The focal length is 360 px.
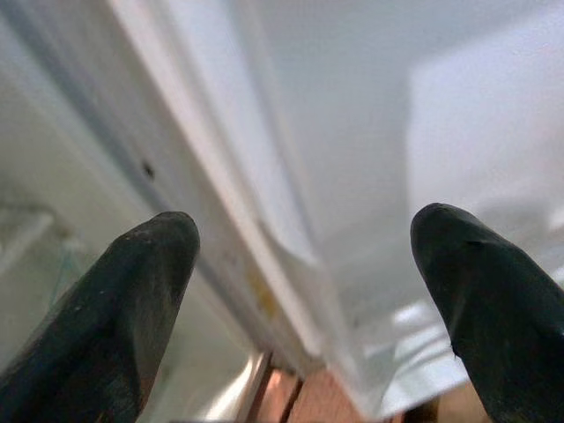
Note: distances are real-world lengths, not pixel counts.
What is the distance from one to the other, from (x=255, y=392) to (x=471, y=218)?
0.339 meters

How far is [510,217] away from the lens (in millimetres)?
285

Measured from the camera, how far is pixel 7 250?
24.4 centimetres

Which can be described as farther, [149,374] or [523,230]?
[523,230]

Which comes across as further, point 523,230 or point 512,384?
point 523,230

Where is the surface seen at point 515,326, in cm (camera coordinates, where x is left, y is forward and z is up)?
(-4.0, 6.1, -2.0)

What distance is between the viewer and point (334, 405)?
0.359 m

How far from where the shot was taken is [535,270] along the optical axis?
67 millimetres

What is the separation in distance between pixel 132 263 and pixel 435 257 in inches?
2.69

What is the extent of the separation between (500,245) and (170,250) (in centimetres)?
7.1

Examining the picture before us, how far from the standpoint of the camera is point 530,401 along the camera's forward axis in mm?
62

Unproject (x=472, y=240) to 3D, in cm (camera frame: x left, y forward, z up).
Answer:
(-3.9, 7.5, -0.6)

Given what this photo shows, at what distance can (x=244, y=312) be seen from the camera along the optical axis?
30.2 cm

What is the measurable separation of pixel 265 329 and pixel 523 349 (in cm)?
26.8

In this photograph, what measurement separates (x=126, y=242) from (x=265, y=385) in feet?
1.183

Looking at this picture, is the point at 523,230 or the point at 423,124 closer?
the point at 423,124

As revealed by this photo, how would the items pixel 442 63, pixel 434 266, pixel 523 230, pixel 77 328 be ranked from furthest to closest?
pixel 523 230, pixel 442 63, pixel 434 266, pixel 77 328

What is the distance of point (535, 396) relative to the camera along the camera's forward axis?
61mm

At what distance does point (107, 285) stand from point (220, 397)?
32.9 cm

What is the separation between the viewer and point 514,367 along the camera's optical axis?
2.47 inches

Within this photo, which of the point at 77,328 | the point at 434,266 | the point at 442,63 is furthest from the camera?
the point at 442,63

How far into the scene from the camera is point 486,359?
7.0 cm

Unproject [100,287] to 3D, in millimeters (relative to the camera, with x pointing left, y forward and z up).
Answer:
(33, 63, -14)
